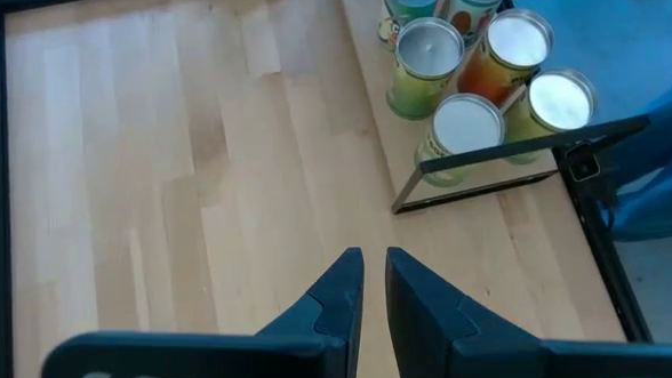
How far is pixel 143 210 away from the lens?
1.554 feet

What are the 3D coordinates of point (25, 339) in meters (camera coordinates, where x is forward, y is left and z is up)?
(0.431, 0.367, -0.179)

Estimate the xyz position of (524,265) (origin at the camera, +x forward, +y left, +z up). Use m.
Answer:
(0.454, -0.233, -0.095)

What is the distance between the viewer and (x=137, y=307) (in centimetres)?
44.1

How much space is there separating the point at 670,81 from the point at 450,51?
1.600m

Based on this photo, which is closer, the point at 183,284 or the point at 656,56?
the point at 183,284

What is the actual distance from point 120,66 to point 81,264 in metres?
0.279

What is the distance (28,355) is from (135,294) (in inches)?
5.36

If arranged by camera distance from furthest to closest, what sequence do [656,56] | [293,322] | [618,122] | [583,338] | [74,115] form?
[656,56] > [74,115] > [583,338] > [618,122] > [293,322]

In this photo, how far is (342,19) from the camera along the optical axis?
0.552m

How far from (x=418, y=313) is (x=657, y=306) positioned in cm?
152.8

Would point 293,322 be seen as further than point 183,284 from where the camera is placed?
No

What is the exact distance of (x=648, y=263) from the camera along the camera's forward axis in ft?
3.932

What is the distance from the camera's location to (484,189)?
0.447m

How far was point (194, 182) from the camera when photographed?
19.05 inches

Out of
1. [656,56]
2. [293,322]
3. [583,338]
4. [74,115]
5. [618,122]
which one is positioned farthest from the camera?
[656,56]

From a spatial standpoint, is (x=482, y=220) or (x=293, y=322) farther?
(x=482, y=220)

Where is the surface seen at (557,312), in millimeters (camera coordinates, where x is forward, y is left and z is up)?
(438, -267, -149)

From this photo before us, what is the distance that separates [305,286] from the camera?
44.8 centimetres

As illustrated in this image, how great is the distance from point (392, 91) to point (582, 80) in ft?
0.631

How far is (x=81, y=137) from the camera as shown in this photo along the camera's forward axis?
0.501 metres

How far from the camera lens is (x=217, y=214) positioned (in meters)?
0.472

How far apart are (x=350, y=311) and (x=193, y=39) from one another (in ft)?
1.885
